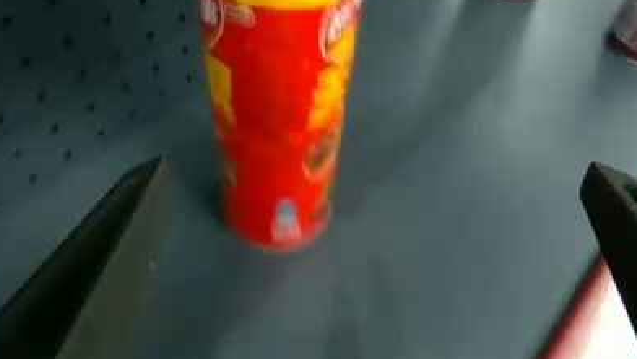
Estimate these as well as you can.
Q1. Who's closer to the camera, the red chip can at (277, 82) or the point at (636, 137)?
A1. the red chip can at (277, 82)

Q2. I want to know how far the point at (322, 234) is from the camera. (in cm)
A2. 32.6 cm

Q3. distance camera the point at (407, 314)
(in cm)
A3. 29.6 cm

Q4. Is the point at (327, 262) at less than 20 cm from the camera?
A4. no

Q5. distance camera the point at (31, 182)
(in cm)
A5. 32.4 cm

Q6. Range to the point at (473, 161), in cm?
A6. 36.9 cm

